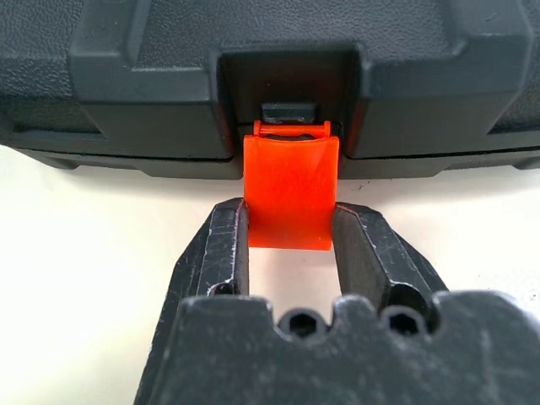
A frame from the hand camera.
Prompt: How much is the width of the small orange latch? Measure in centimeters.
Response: 2.7 cm

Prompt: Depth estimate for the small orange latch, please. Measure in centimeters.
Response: 9.6 cm

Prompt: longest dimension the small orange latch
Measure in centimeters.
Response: 3.8 cm

